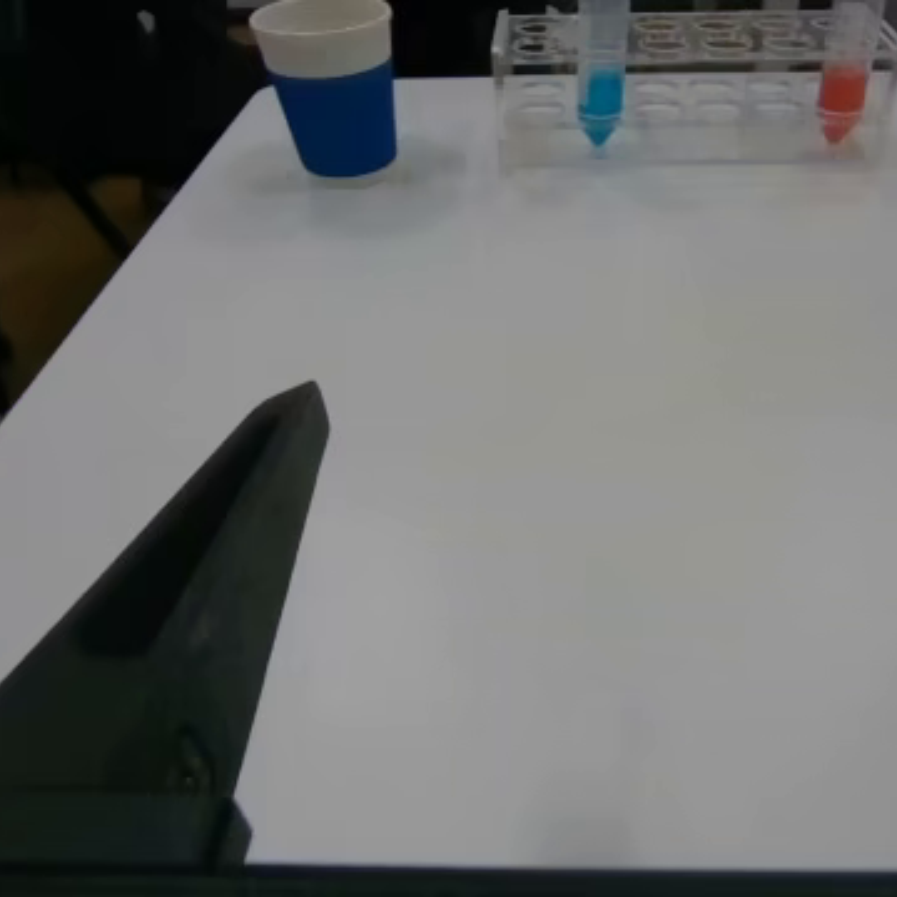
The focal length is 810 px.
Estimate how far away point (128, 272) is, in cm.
42.0
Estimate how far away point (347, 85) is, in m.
0.447
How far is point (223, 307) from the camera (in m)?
0.398
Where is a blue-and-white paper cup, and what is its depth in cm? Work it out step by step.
Location: (322, 38)
Endpoints: (278, 92), (392, 88)
Size in the image = √((392 − 278)² + (92 − 88)²) = 114 px
Real size ≈ 6.4 cm
Distance = focal length × real size ÷ size in the image = 810 × 6.4 ÷ 114 = 45.5 cm
